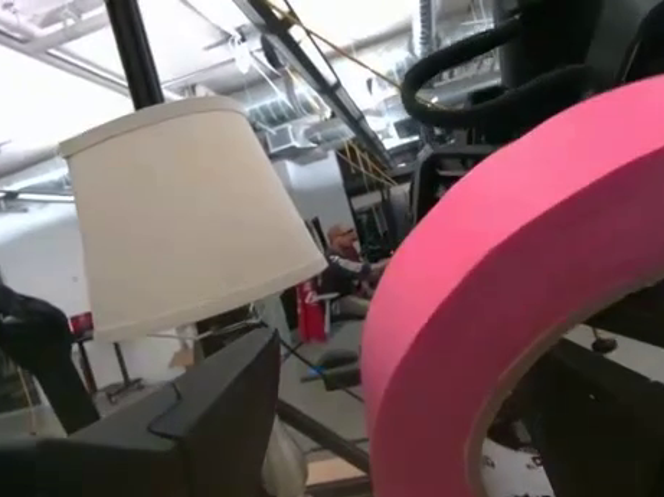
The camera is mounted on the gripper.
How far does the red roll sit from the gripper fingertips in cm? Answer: About 6.3 centimetres
